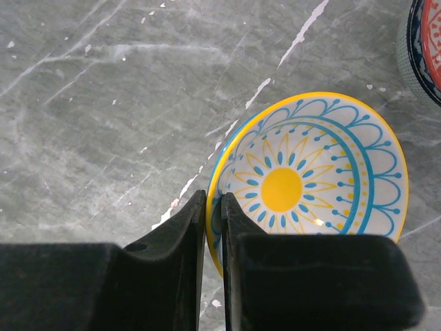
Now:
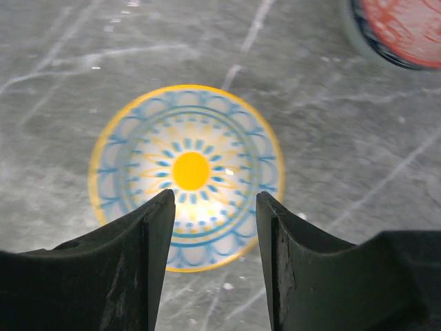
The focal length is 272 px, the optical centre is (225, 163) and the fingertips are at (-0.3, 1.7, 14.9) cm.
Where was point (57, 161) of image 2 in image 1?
[73, 145]
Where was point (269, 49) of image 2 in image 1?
[306, 66]
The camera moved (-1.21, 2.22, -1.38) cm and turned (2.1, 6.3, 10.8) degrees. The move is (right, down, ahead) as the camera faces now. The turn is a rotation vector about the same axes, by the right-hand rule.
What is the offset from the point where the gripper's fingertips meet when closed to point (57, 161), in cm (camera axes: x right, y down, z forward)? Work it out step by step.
Same point in image 1: (73, 145)
Lens distortion: small
With the camera's turn undone = (73, 145) rotated by (-2.1, -6.3, -10.8) degrees = (31, 188)
Disparity in y = 188 - 161 = 27 px
Pixels from centre = 188 - 163 = 25 px
Depth = (focal length * move down - pixels from centre * move ahead) / disparity = (272 * 2.22 - 25 * (-1.38)) / 27 = (603.84 - (-34.5)) / 27 = 638.34 / 27 = 23.6 cm
Right of the camera ~ -14.8 cm
Down from the camera ~ -0.2 cm
From the fingertips = (right, down, depth) - fingertips = (-14.8, -0.2, 23.6) - (-0.3, 1.7, 14.9) = (-14.5, -1.9, 8.7) cm
Between the fingers? no
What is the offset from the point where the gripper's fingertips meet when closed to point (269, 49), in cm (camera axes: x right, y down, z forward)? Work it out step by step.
Same point in image 1: (306, 66)
Lens distortion: small
With the camera's turn undone = (306, 66) rotated by (-2.1, -6.3, -10.8) degrees = (256, 69)
Disparity in y = 69 - 49 = 20 px
Pixels from centre = 69 - 163 = -94 px
Depth = (focal length * move down - pixels from centre * move ahead) / disparity = (272 * 2.22 - (-94) * (-1.38)) / 20 = (603.84 - 129.72) / 20 = 474.12 / 20 = 23.7 cm
Right of the camera = (x - centre x) * depth / focal length = (269 - 225) * 23.7 / 272 = 3.8 cm
Down from the camera = (y - centre y) * depth / focal length = (49 - 163) * 23.7 / 272 = -9.9 cm
From the fingertips = (right, down, depth) - fingertips = (3.8, -9.9, 23.7) - (-0.3, 1.7, 14.9) = (4.1, -11.6, 8.8) cm
Between the fingers? no
